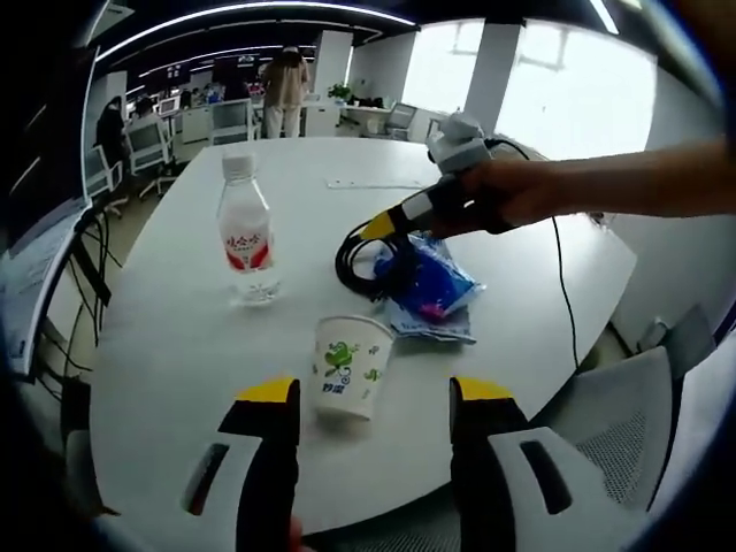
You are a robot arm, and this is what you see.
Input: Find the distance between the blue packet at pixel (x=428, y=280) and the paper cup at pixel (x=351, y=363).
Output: 16.9 centimetres
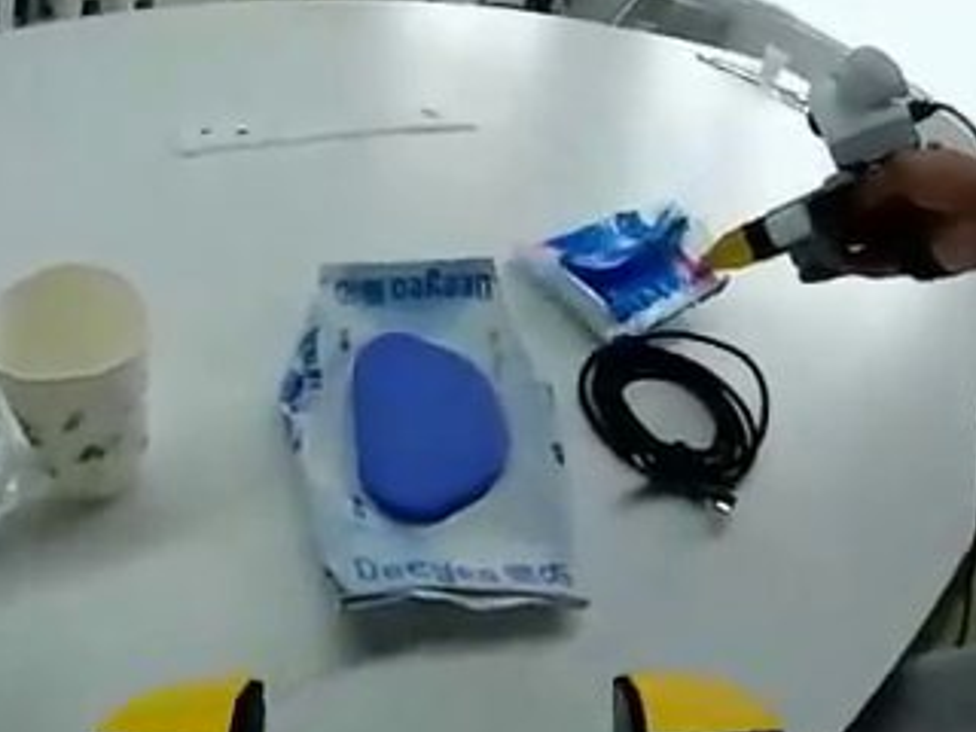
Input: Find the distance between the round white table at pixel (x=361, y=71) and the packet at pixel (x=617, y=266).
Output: 45.6 centimetres
